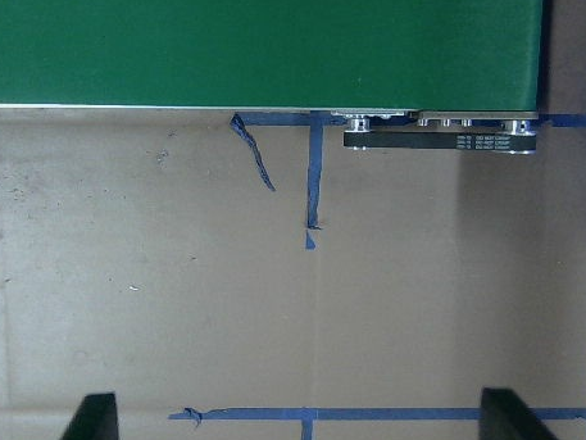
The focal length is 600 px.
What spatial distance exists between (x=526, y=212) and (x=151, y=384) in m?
0.328

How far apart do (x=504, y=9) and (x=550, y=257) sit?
0.678 ft

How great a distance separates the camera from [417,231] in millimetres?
477

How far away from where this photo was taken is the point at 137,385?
1.584ft

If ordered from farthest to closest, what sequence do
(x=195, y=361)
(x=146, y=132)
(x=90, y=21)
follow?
(x=195, y=361)
(x=146, y=132)
(x=90, y=21)

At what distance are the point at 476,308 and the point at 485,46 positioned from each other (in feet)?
0.695

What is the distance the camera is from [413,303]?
1.601 feet

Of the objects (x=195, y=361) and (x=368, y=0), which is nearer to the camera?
(x=368, y=0)

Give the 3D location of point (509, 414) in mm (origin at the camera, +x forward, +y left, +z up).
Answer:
(136, -47, -42)

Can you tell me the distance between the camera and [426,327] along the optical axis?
0.493 m

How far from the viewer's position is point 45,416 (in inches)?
18.97

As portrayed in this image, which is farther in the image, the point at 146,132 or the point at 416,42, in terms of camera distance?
the point at 146,132

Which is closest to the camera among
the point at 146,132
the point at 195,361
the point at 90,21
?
the point at 90,21

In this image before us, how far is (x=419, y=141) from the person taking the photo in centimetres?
40.5

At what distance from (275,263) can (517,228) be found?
19.2 centimetres

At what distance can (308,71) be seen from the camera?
1.244 ft

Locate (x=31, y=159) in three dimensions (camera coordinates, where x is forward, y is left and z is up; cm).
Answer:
(44.3, 20.0, 4.6)

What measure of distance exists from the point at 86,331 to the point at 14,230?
0.322 ft

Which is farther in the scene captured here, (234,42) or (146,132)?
(146,132)

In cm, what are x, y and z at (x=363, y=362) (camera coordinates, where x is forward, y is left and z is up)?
(49.4, -5.6, -11.5)

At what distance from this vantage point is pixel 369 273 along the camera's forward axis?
48.1cm

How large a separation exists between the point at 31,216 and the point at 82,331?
0.100 metres

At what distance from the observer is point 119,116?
44.3 cm
